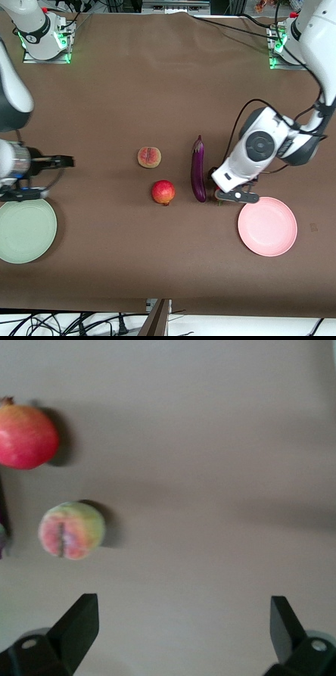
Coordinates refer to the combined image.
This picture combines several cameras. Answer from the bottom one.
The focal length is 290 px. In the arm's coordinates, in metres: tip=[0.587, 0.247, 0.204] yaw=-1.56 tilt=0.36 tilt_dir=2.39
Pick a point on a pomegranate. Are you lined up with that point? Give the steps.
Pomegranate: pixel (20, 436)
Where the gripper would land: (239, 483)
Offset right in the image ≈ -0.244 m
Offset up in the image ≈ 0.059 m
Image right, in the arm's axes = (cos(yaw), sin(yaw)) = (cos(-1.56), sin(-1.56)) = (0.011, -1.000)
Image up, in the arm's axes = (-sin(yaw), cos(yaw)) = (1.000, 0.011)
Move = offset right × image right + offset up × image up = -0.244 × (0.011, -1.000) + 0.059 × (1.000, 0.011) = (0.056, 0.245) m
Goal = tip + move = (0.587, 0.247) + (0.056, 0.245) = (0.643, 0.492) m
Length of the move = √(0.056² + 0.245²) = 0.251 m
Lined up (within 0.02 m)? 0.251 ≥ 0.02, so no
